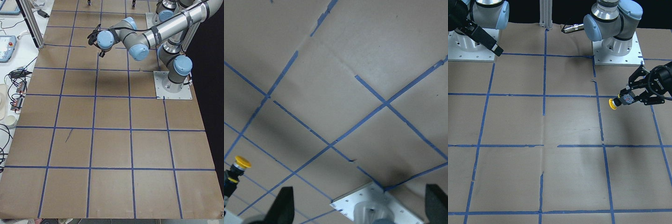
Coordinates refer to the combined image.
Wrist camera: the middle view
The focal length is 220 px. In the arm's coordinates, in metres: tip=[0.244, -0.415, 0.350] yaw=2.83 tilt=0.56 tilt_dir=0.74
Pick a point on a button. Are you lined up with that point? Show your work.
Button: at (242, 163)
Spot straight below the gripper: (398, 49)
Gap right in the picture ≈ -0.314 m
Gap up in the picture ≈ -0.239 m
Picture right, in the arm's axes = (cos(yaw), sin(yaw)) = (cos(2.83), sin(2.83)) = (-0.952, 0.307)
Picture up, in the arm's axes = (-sin(yaw), cos(yaw)) = (-0.307, -0.952)
Move = gap right × picture right + gap up × picture up = -0.314 × (-0.952, 0.307) + (-0.239) × (-0.307, -0.952) = (0.372, 0.131) m
New position = tip + move = (0.244, -0.415) + (0.372, 0.131) = (0.616, -0.284) m
Length of the move = √(0.372² + 0.131²) = 0.394 m
Lined up (within 0.02 m)? 0.394 ≥ 0.02, so no
